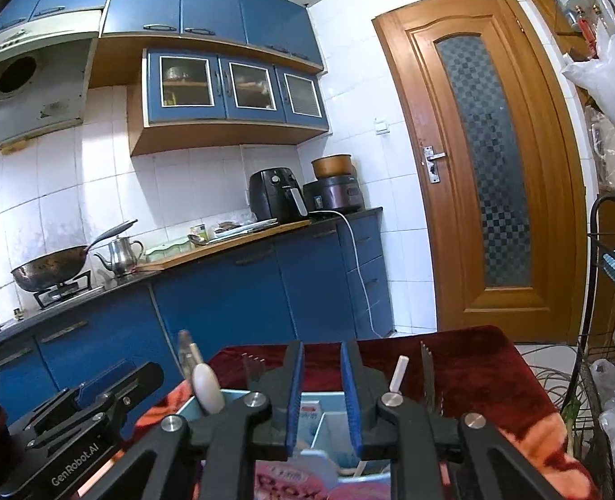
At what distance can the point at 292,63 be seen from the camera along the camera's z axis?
1.34 m

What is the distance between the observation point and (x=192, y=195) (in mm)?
1280

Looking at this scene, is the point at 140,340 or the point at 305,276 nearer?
the point at 140,340

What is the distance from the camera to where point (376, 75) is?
1309 mm

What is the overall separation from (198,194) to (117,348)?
90.4cm

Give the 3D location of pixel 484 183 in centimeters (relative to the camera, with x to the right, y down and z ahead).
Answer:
(81.0, -33.1, 106.2)

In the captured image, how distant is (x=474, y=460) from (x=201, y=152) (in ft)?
5.00

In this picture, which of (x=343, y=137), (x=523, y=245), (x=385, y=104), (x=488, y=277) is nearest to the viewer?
(x=523, y=245)

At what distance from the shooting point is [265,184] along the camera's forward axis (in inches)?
48.89

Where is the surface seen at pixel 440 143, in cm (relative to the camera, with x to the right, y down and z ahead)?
(61.9, -52.2, 113.1)

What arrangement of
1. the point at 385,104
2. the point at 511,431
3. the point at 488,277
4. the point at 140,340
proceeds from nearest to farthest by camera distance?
1. the point at 511,431
2. the point at 140,340
3. the point at 488,277
4. the point at 385,104

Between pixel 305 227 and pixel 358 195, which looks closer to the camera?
pixel 305 227

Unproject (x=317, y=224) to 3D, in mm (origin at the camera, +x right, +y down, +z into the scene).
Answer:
(39, -107, 1136)

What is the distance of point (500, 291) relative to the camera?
3.620 ft

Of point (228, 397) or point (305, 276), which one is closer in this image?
point (228, 397)

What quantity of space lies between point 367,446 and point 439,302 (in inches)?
57.43

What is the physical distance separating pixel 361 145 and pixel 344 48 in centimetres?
67.6

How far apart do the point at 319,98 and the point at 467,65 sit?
91.6 cm

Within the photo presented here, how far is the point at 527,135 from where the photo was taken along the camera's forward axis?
34.33 inches

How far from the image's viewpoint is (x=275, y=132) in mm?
1428

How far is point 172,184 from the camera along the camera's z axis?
47.50 inches

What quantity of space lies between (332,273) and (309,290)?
0.539 ft

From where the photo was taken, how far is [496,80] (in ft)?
2.89
